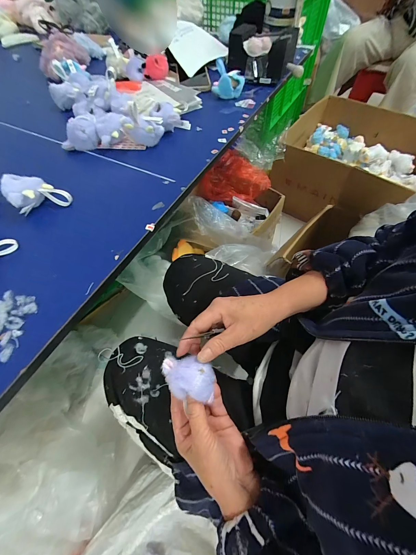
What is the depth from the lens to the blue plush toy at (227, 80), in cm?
57.5
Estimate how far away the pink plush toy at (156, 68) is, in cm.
61.9
